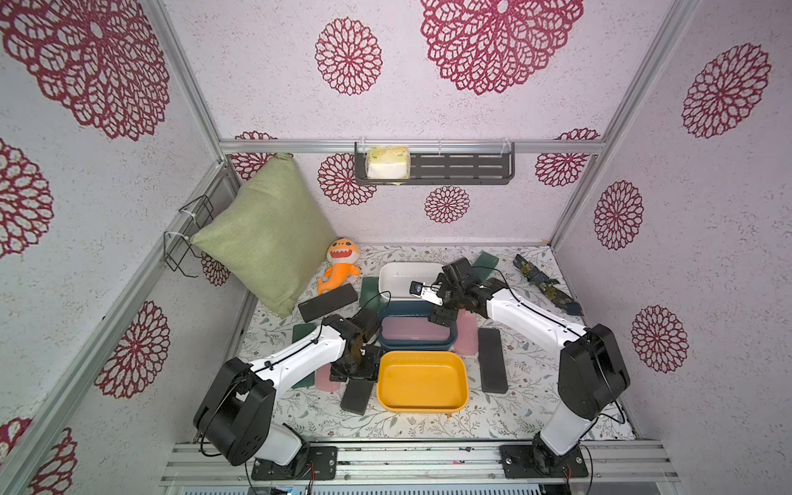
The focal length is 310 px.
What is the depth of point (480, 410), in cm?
83.9
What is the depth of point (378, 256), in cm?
120.4
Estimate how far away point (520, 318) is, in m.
0.569
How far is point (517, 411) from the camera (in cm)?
83.9
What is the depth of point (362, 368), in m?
0.747
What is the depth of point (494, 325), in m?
1.009
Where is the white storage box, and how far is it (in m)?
(394, 276), 1.126 m
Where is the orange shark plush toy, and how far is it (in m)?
(342, 253), 1.100 m
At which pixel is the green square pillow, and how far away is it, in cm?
(269, 230), 59.3 cm
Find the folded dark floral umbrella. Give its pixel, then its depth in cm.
(530, 270), 110.5 cm
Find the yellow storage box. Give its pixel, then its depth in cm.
(437, 380), 87.8 cm
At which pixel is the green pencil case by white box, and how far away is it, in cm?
(370, 295), 106.4 cm
